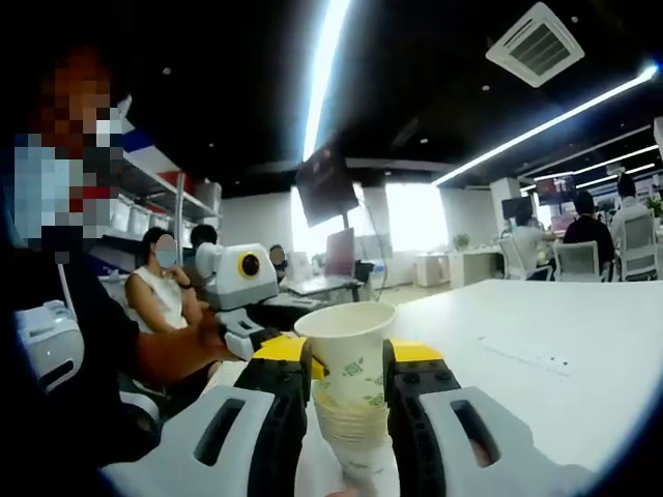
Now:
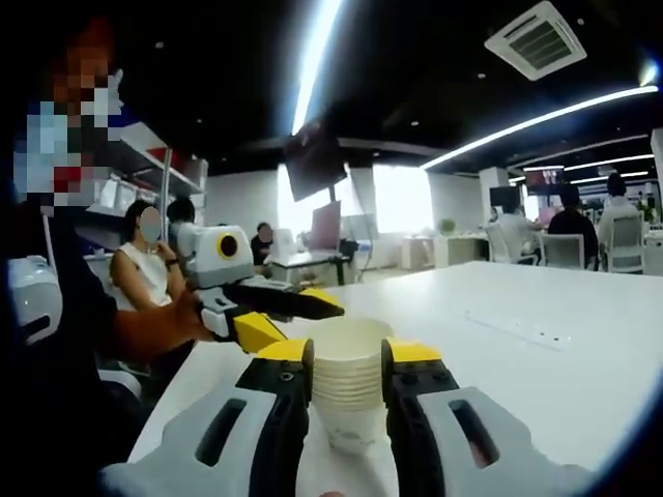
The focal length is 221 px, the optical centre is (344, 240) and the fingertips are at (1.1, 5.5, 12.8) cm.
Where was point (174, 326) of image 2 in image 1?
[196, 349]
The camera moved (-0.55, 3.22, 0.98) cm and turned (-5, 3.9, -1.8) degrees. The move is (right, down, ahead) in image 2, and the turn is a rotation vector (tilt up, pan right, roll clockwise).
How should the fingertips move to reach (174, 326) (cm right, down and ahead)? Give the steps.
Match in image 1: (196, 349)
Lens distortion: too large to triangulate
Depth by eye ≈ 21.6 cm
Right of the camera ≈ -23.1 cm
Down from the camera ≈ 11.7 cm
From the fingertips = (right, down, depth) − fingertips = (-23.1, 11.7, 21.6) − (1.1, 5.5, 12.8) = (-24.2, 6.2, 8.8) cm
Between the fingers? no
